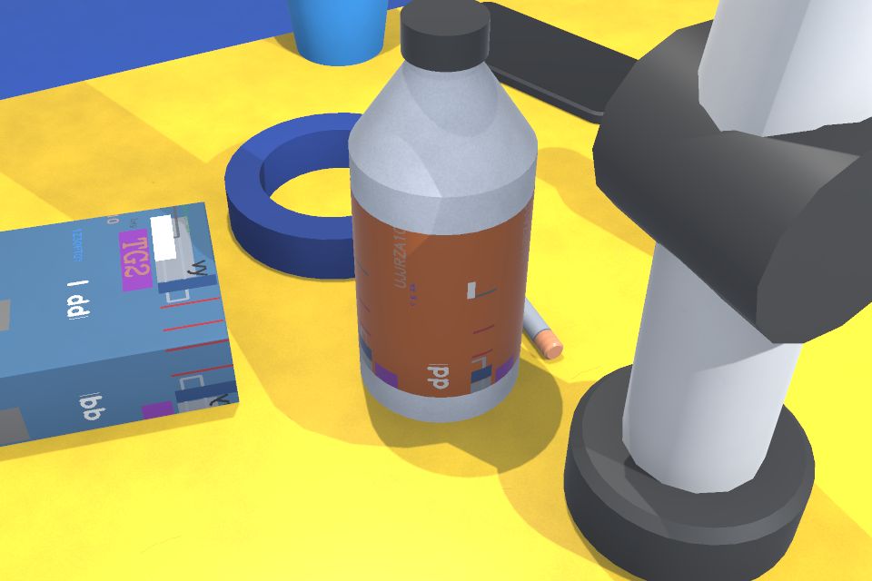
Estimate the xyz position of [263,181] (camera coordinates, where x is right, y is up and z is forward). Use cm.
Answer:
(-8.7, 5.5, 53.0)

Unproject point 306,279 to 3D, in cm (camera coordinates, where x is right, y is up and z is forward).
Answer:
(-6.1, 0.5, 49.5)

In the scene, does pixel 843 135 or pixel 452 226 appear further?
pixel 452 226

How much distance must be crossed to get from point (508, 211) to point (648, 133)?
3.30 inches

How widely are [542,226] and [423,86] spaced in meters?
0.19

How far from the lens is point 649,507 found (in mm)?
353

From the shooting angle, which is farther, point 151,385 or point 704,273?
point 151,385

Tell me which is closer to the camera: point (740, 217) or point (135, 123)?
point (740, 217)

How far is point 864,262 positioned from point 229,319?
0.28 metres

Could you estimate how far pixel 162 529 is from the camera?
15.23 inches

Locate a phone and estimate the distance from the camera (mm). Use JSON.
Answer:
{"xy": [553, 64], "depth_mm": 636}

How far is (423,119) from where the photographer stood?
0.35 meters

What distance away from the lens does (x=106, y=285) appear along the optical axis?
1.416 feet

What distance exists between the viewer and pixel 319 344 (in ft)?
1.51

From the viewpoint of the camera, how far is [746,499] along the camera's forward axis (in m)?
0.36

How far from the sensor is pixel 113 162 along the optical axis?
1.857ft

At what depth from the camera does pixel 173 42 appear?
2.10m

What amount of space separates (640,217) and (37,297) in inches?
9.95
